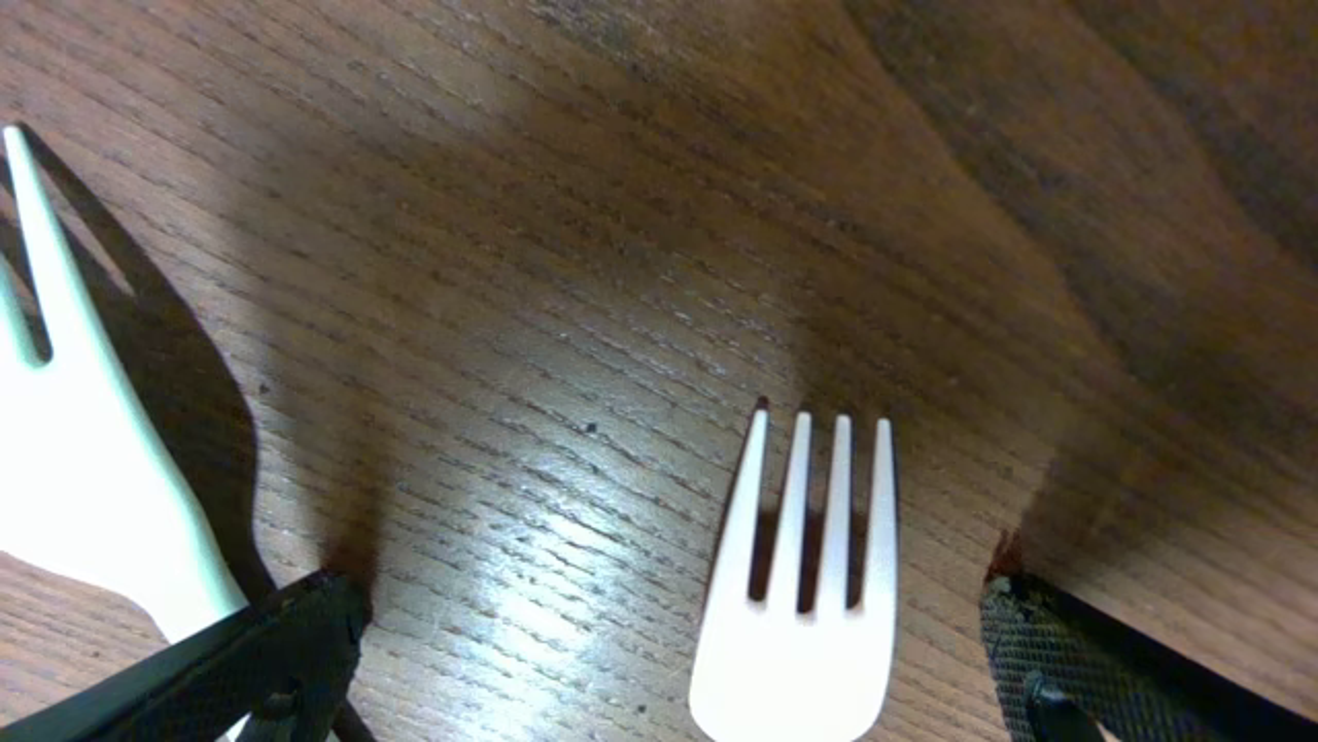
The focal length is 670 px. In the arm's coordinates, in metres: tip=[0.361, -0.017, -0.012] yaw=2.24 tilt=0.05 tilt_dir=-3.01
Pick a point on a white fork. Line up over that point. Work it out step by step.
White fork: pixel (789, 677)
Spot straight below the gripper: (657, 607)
Gap right in the image ~ 0.018 m
Gap up in the image ~ -0.006 m
Image right, in the arm's axes = (cos(yaw), sin(yaw)) = (cos(2.24), sin(2.24)) = (-0.620, 0.784)
Image up, in the arm's axes = (-sin(yaw), cos(yaw)) = (-0.784, -0.620)
Move = gap right * image right + gap up * image up = 0.018 * (-0.620, 0.784) + (-0.006) * (-0.784, -0.620) = (-0.006, 0.018) m
New position = tip + move = (0.361, -0.017) + (-0.006, 0.018) = (0.355, 0.001) m
Distance to move = sqrt((-0.006)**2 + 0.018**2) = 0.019 m
Already lined up (within 0.02 m)? 0.019 < 0.02, so yes
